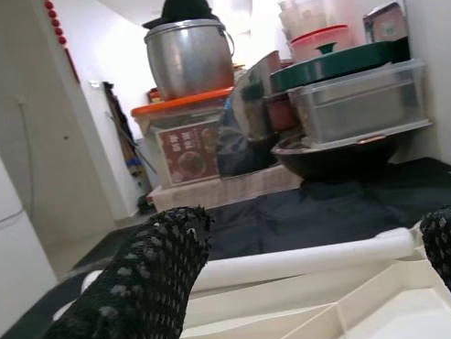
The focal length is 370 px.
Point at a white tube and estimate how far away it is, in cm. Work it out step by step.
Location: (392, 245)
Opposite edges: (300, 249), (304, 273)
Apparent span = √((304 − 300)² + (273 − 249)²) = 24 px
Actual span ≈ 2.8 cm
Distance = focal length × actual span ÷ apparent span = 370 × 2.8 ÷ 24 = 43.2 cm
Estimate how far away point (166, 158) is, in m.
1.23
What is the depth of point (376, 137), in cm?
79.3
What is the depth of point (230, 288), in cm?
43.7
